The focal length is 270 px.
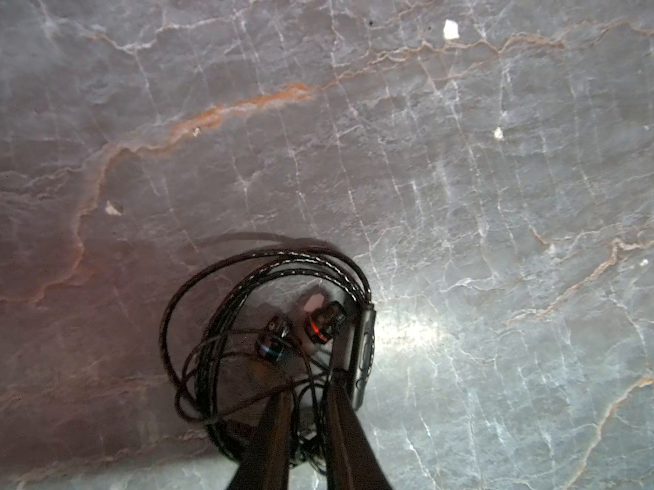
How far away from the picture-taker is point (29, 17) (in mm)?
84

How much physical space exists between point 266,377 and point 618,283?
16.7 centimetres

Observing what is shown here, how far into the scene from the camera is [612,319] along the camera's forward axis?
0.14m

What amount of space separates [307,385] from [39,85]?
5.41 inches

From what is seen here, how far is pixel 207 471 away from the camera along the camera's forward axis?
106 millimetres

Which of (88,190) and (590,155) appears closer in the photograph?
(88,190)

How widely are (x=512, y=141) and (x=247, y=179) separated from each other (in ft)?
0.37

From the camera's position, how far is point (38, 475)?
94 millimetres

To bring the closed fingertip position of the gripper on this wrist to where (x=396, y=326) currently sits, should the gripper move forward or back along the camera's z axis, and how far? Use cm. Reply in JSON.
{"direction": "forward", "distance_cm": 2.3}

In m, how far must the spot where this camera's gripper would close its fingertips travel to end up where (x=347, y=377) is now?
0.02

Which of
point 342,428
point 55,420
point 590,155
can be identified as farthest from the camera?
point 590,155

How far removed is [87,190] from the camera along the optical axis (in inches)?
3.58

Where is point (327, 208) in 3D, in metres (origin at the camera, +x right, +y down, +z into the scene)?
(0.000, -0.014, 0.109)

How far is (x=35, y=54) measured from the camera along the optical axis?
0.09m

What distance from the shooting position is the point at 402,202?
4.52 inches

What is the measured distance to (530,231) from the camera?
128mm

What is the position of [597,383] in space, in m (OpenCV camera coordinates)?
(0.129, 0.062, 0.142)

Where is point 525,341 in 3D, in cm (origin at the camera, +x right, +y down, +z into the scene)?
(8.9, 4.1, 13.2)

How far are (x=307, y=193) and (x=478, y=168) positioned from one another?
7.3 centimetres

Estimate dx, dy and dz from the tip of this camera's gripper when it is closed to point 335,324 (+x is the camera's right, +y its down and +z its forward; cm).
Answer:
(0.9, -2.2, 0.8)

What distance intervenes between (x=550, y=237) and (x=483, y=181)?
0.134ft

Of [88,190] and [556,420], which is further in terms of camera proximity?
[556,420]

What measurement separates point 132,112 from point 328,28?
7.7 centimetres

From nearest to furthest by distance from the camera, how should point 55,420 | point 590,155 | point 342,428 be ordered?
point 342,428 → point 55,420 → point 590,155

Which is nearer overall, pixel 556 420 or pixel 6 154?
pixel 6 154

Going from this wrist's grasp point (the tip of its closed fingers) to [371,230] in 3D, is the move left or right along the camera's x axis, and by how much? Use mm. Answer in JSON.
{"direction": "right", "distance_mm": 24}

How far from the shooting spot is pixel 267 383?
107mm
